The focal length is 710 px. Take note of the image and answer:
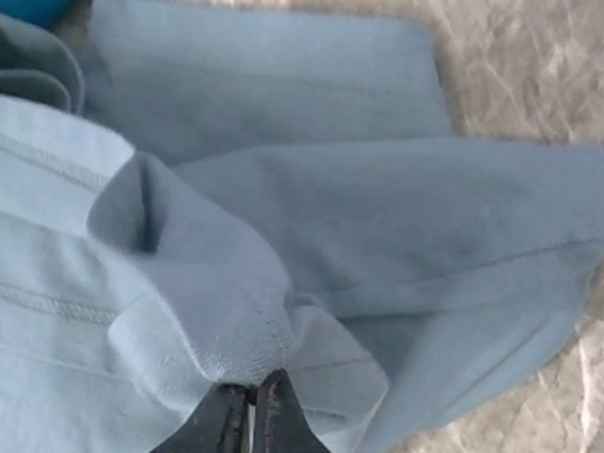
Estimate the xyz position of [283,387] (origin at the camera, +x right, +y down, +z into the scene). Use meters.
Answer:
(-0.003, 0.029, 0.125)

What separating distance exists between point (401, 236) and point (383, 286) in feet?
0.061

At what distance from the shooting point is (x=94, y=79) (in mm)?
310

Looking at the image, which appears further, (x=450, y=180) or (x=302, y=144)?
(x=302, y=144)

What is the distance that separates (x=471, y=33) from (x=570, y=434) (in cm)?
14.5

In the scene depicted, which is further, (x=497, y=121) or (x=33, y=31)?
(x=33, y=31)

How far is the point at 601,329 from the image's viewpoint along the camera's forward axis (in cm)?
24.0

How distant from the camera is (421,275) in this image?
9.53 inches

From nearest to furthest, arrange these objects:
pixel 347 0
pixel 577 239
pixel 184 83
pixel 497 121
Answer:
pixel 577 239 < pixel 497 121 < pixel 347 0 < pixel 184 83

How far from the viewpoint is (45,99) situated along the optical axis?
293mm

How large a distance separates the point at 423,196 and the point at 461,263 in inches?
1.04

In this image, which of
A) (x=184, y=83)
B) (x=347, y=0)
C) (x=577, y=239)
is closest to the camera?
(x=577, y=239)

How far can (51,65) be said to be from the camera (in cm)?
29.1

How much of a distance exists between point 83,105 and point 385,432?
0.183 m

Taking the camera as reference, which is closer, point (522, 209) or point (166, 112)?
point (522, 209)

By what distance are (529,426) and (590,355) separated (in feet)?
0.109

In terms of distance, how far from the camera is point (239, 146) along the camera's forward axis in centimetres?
28.4

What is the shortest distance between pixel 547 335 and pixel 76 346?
16.7cm

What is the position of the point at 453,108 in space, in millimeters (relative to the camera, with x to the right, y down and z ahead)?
(54, -42, 260)

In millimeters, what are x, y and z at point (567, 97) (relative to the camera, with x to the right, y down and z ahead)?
(90, -43, 246)

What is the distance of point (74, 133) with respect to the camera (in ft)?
0.788

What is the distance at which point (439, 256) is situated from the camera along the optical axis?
242 millimetres

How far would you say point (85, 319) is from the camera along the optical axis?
0.254 meters
